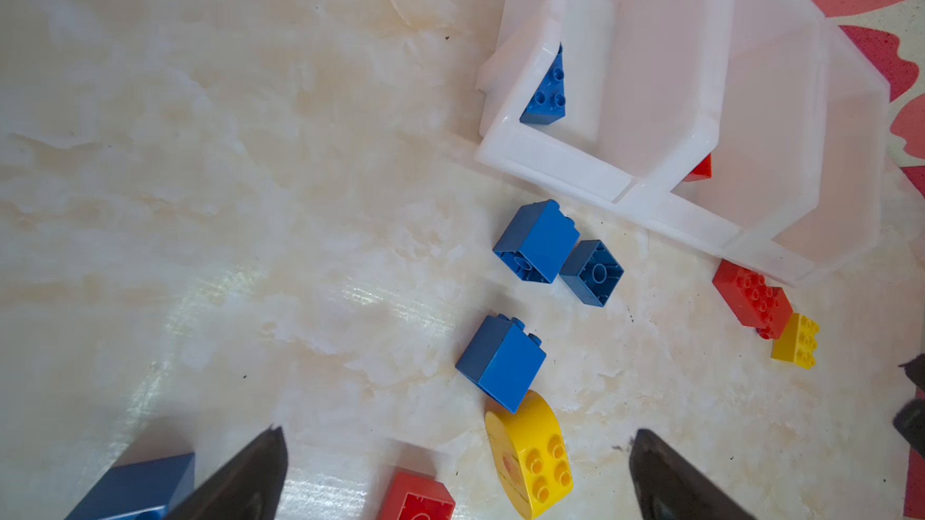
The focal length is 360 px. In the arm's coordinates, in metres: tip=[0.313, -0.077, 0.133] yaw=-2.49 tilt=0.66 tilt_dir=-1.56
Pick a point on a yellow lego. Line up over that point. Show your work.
Yellow lego: pixel (526, 440)
Spot straight below the gripper: (370, 349)
Gap right in the image ~ 0.080 m
Gap up in the image ~ -0.048 m
Image right, in the arm's axes = (cos(yaw), sin(yaw)) = (cos(-2.49), sin(-2.49)) = (-0.795, -0.606)
Image up, in the arm's axes = (-sin(yaw), cos(yaw)) = (0.606, -0.795)
Move = gap right * image right + gap up * image up = 0.080 * (-0.795, -0.606) + (-0.048) * (0.606, -0.795) = (-0.093, -0.010) m
Target = tip + move = (0.313, -0.077) + (-0.093, -0.010) = (0.220, -0.087) m
Distance to move = sqrt((-0.093)**2 + (-0.010)**2) = 0.094 m
Already lined up (within 0.02 m)? 0.094 >= 0.02, so no
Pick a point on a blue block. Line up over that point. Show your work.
Blue block: pixel (501, 359)
Spot straight below the gripper: (370, 349)
Gap right in the image ~ 0.067 m
Gap up in the image ~ -0.006 m
Image right, in the arm's axes = (cos(yaw), sin(yaw)) = (cos(-2.49), sin(-2.49)) = (-0.795, -0.606)
Image up, in the arm's axes = (-sin(yaw), cos(yaw)) = (0.606, -0.795)
Move = gap right * image right + gap up * image up = 0.067 * (-0.795, -0.606) + (-0.006) * (0.606, -0.795) = (-0.057, -0.036) m
Target = tip + move = (0.313, -0.077) + (-0.057, -0.036) = (0.256, -0.113) m
Distance to move = sqrt((-0.057)**2 + (-0.036)**2) = 0.067 m
Already lined up (within 0.02 m)? 0.067 >= 0.02, so no
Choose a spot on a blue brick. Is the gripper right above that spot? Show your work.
Blue brick: pixel (536, 242)
Spot straight below the gripper: (370, 349)
Gap right in the image ~ 0.091 m
Gap up in the image ~ 0.057 m
Image right, in the arm's axes = (cos(yaw), sin(yaw)) = (cos(-2.49), sin(-2.49)) = (-0.795, -0.606)
Image up, in the arm's axes = (-sin(yaw), cos(yaw)) = (0.606, -0.795)
Move = gap right * image right + gap up * image up = 0.091 * (-0.795, -0.606) + 0.057 * (0.606, -0.795) = (-0.038, -0.100) m
Target = tip + move = (0.313, -0.077) + (-0.038, -0.100) = (0.275, -0.177) m
Distance to move = sqrt((-0.038)**2 + (-0.100)**2) = 0.107 m
Lined up (within 0.02 m)? 0.107 >= 0.02, so no
